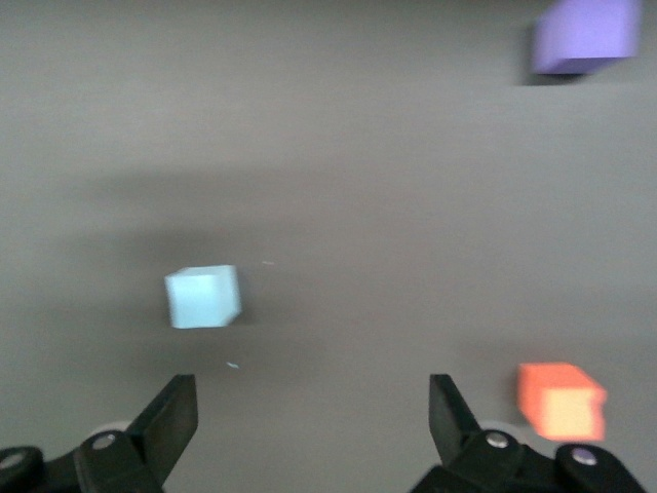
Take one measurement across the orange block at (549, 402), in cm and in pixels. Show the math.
Actual size ≈ 11.3 cm
Edges: (517, 402), (605, 402)
Size in pixels = 605 - 517 = 88 px
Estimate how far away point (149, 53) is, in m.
0.476
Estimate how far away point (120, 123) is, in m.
0.492
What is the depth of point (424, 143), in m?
0.474
